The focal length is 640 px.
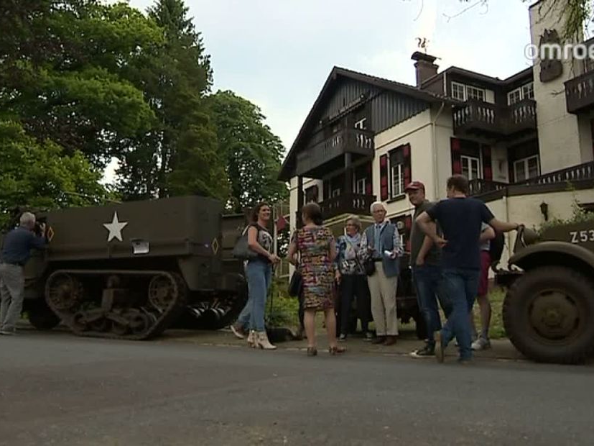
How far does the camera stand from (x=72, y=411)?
385cm

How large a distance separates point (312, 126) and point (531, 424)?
32.9m

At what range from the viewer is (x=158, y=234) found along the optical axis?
9159 millimetres

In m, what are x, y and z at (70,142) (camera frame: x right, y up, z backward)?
(-8.05, 2.87, -22.71)

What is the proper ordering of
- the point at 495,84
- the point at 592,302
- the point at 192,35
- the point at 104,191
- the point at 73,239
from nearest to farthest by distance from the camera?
the point at 592,302 < the point at 73,239 < the point at 104,191 < the point at 495,84 < the point at 192,35

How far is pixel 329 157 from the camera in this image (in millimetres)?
30510

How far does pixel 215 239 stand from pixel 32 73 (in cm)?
1461

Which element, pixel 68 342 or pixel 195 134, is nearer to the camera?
pixel 68 342

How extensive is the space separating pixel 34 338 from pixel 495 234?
20.9 ft

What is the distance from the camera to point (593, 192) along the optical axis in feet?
59.6

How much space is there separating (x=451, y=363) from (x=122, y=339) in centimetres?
537

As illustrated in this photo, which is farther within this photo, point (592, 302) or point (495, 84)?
point (495, 84)

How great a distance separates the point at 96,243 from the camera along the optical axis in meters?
9.74

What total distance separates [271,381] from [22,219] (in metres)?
6.99

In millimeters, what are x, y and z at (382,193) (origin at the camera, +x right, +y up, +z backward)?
(3894, 1357, -28893)

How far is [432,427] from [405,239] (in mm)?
7973

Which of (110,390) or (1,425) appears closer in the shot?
(1,425)

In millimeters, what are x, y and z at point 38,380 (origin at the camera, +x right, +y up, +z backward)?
(-1949, -1189, -4830)

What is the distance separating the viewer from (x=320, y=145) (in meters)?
31.6

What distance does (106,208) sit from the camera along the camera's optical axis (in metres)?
9.79

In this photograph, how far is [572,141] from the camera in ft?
76.3

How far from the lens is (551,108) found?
24.2m

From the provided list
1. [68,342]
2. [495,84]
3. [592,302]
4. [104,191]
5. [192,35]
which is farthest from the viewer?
[192,35]
